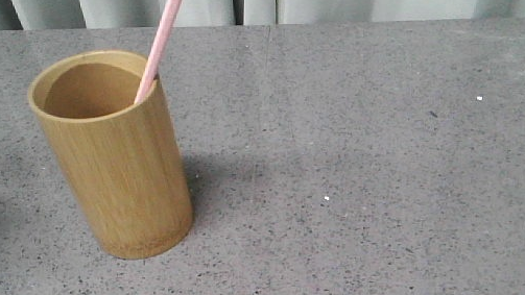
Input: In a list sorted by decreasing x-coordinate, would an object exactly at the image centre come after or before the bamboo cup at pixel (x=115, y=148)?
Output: before
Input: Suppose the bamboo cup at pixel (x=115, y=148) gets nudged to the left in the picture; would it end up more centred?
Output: no
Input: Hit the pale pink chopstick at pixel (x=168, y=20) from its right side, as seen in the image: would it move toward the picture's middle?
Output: no
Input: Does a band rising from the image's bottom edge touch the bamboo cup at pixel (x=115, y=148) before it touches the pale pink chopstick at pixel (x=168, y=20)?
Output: yes
